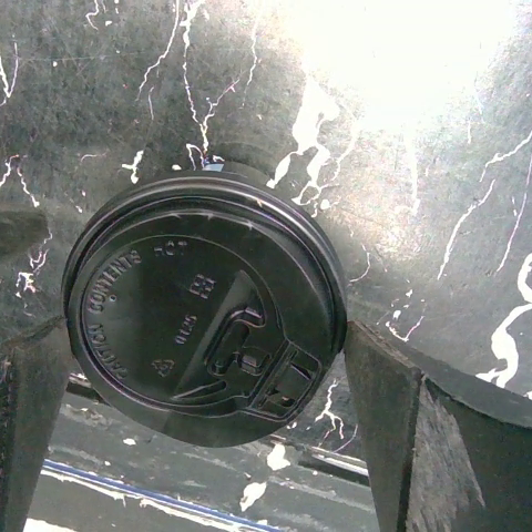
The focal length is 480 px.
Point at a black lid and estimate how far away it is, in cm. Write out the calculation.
Pixel: (205, 298)
Opposite edges: (83, 235), (323, 377)
Span in the image = √((323 - 83)² + (377 - 235)²) = 279 px
Physical span ≈ 8.1 cm
Distance = focal length × physical span / span in the image = 480 × 8.1 / 279 = 13.9 cm
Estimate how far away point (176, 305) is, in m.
0.139
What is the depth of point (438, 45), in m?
0.198
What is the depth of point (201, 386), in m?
0.148
